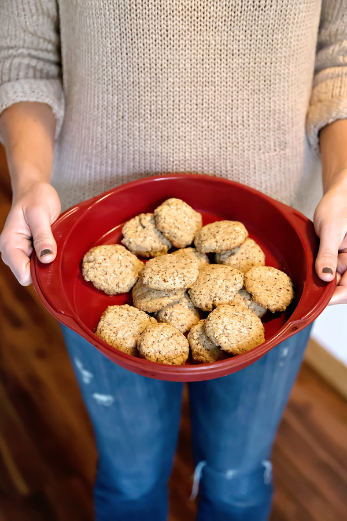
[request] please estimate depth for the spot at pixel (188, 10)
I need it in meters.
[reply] 0.694
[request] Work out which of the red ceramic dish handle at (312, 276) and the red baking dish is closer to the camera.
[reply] red ceramic dish handle
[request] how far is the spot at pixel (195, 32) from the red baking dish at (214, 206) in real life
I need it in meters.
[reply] 0.193
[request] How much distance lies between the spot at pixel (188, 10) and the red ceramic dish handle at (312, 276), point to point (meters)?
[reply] 0.290
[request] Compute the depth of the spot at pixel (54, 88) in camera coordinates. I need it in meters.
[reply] 0.798
